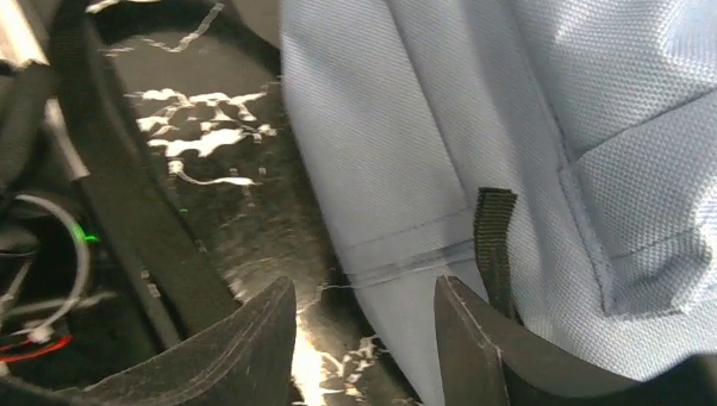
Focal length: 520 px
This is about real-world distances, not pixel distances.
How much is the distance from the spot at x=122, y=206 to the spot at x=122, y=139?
Around 3.4cm.
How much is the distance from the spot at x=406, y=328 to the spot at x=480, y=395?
Around 10.9cm.
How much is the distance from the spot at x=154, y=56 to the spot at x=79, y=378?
Around 16.7cm.
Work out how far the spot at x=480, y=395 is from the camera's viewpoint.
Around 8.7cm.
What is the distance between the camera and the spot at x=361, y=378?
Around 26.0cm.
